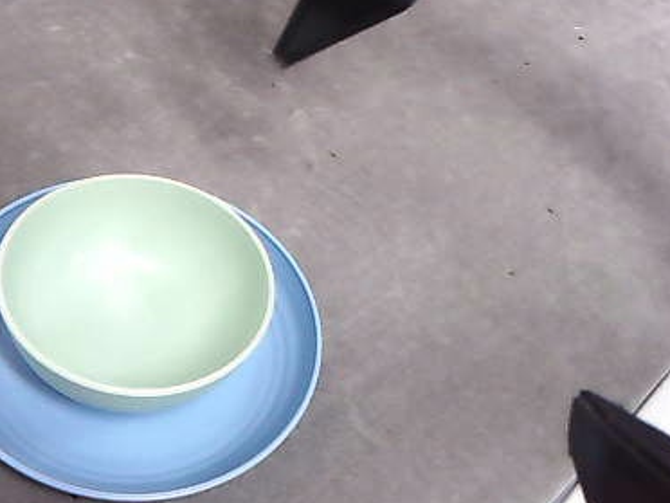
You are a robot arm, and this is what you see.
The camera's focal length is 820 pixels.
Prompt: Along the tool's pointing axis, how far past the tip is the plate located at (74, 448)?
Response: 22.7 centimeters forward.

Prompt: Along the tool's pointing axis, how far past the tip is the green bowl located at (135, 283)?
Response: 32.4 centimeters forward.

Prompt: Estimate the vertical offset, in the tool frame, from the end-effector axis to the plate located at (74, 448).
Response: You'd move 16.9 centimeters down.

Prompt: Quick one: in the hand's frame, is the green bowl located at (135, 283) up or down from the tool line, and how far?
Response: Go 12.7 centimeters down.

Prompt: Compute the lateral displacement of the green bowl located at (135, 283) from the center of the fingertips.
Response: 7.9 centimeters left, approximately.

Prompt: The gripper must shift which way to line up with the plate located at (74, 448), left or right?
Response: Left, judging by the image.

